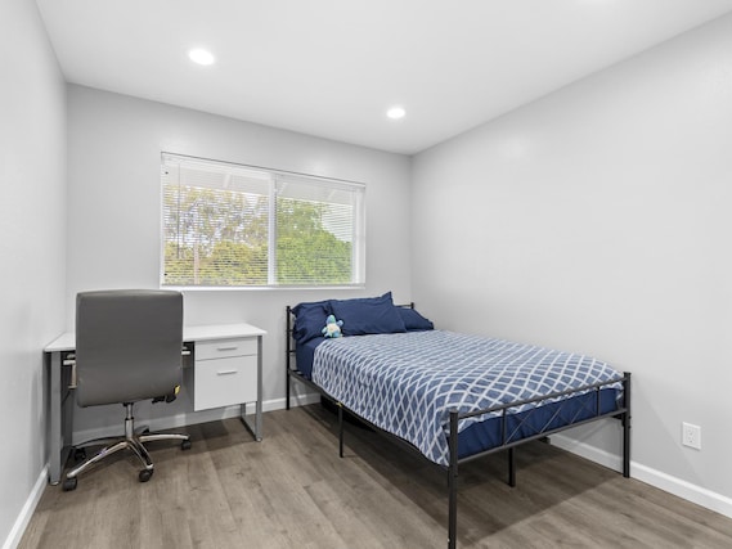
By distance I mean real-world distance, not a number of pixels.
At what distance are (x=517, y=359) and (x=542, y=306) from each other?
75 centimetres

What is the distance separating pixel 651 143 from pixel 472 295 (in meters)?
1.72

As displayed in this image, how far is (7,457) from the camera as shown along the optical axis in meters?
1.59

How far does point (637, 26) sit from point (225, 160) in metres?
2.95

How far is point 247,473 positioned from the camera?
7.80 feet

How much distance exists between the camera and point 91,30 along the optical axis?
2179mm

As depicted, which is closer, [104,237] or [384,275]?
[104,237]

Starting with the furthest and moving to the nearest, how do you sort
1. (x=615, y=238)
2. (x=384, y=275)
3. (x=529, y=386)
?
(x=384, y=275)
(x=615, y=238)
(x=529, y=386)

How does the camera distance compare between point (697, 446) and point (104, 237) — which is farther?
point (104, 237)

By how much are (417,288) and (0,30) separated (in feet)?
11.8

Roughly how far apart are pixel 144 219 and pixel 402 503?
8.86 feet

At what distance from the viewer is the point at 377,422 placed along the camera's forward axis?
220 centimetres

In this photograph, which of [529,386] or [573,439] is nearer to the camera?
[529,386]

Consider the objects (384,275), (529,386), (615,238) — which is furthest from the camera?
(384,275)

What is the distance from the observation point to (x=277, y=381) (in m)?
3.57

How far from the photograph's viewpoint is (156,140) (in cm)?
306

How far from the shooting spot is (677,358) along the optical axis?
2262 mm

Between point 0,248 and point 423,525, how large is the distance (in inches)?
87.7

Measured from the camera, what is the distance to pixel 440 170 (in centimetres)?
399

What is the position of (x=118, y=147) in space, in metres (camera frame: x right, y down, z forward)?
(-1.88, -0.97, 2.92)

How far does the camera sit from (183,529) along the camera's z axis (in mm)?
1844

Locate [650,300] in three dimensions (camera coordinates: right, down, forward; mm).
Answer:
(1684, 153, 2377)

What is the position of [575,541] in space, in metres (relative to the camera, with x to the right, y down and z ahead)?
(0.95, 1.21, 1.81)
